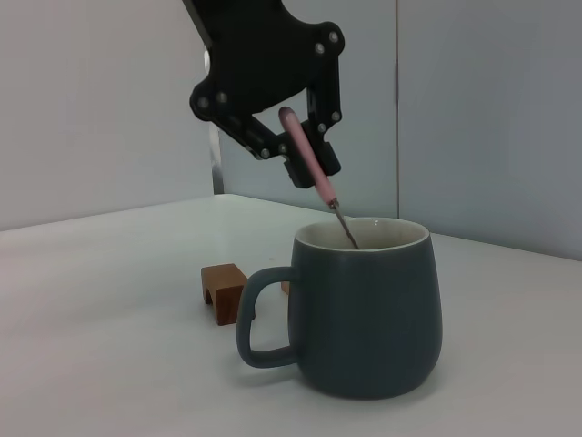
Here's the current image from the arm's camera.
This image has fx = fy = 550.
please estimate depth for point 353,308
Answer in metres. 0.296 metres
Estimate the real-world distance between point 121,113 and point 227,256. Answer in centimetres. 37.4 centimetres
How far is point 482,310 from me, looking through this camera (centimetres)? 42.6 centimetres
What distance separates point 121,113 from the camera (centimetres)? 85.1 centimetres
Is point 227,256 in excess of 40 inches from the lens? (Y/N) N
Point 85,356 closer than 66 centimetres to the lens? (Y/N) Y
